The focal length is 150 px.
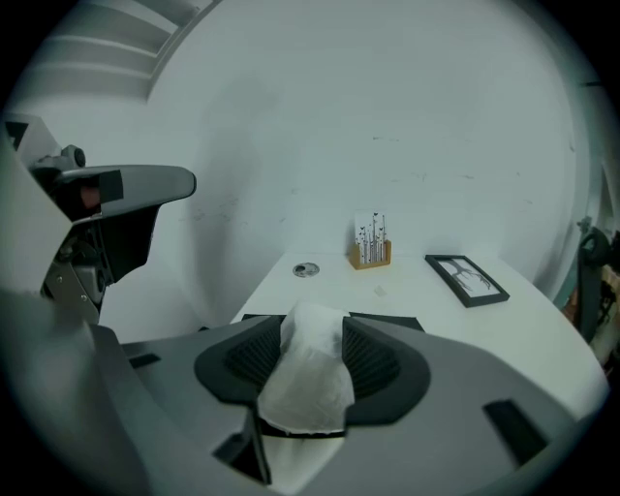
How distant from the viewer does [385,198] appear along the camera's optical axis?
1.076 ft

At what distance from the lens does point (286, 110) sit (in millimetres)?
282

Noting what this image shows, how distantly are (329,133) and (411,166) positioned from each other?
20.7 centimetres

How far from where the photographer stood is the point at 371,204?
13.51 inches

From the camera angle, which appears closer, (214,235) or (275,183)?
(275,183)

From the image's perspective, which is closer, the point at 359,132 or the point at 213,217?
the point at 359,132

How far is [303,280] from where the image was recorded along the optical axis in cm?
32.7

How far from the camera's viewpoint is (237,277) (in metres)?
0.52

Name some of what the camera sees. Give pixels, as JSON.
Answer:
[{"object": "tissue", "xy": [309, 378]}]

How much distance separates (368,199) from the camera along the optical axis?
0.34 meters

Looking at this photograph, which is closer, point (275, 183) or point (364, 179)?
point (364, 179)

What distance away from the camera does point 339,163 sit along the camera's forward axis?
31.8 cm

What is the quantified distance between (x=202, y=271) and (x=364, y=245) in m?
0.65

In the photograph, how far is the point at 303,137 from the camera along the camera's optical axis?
30.6cm

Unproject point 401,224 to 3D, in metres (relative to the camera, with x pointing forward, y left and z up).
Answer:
(0.344, -0.236, 0.057)

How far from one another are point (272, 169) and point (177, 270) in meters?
0.71

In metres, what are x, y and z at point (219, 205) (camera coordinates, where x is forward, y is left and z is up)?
(0.425, 0.301, 0.132)

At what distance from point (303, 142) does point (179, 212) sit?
54.9cm
